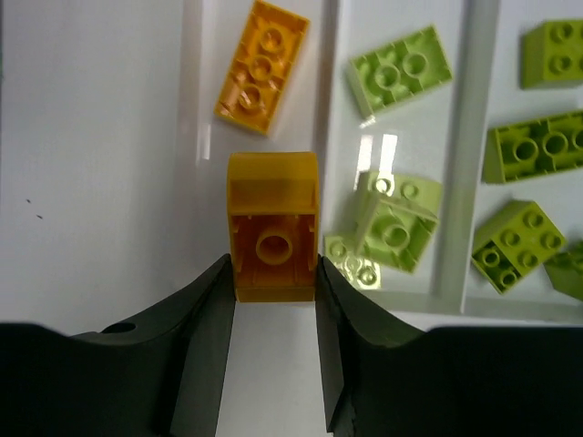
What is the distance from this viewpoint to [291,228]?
0.13 meters

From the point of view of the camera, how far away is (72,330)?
0.24 meters

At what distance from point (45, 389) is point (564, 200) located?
26.4cm

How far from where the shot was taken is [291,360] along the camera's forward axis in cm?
23.5

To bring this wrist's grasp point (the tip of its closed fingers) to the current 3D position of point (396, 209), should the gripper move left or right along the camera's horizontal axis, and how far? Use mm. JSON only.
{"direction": "right", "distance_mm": 60}

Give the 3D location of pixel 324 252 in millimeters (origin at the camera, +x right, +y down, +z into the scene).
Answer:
(19, 16, 205)

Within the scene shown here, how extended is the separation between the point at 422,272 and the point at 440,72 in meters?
0.12

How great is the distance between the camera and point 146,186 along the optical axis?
0.22 m

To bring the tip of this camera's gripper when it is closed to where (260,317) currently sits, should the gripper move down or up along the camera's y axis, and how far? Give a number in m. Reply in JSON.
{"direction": "down", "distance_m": 0.044}

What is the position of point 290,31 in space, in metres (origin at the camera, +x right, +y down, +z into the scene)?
(-0.001, -0.105, 0.193)

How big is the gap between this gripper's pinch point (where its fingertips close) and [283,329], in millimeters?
98

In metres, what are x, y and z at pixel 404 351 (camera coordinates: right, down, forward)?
(0.013, 0.015, 0.042)

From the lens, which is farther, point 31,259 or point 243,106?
point 31,259

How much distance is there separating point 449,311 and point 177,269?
167mm

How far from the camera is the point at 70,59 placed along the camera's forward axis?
0.22 m

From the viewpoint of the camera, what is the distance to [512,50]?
8.15 inches

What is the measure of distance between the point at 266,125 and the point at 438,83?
95mm

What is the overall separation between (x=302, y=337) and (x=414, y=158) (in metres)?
0.13

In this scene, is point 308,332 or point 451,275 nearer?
point 451,275

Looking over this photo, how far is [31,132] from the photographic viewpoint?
0.732ft

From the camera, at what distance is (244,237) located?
0.417 feet

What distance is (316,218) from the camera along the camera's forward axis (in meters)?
0.12

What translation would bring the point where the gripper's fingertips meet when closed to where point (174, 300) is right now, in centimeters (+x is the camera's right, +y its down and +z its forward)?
(-2.5, 0.4, -5.5)

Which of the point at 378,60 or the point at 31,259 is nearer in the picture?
the point at 378,60

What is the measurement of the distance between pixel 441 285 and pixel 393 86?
0.12 metres
